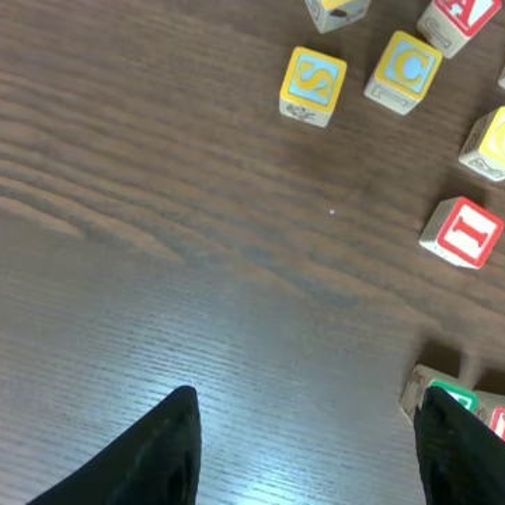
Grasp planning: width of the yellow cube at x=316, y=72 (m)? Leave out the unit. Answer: 0.031
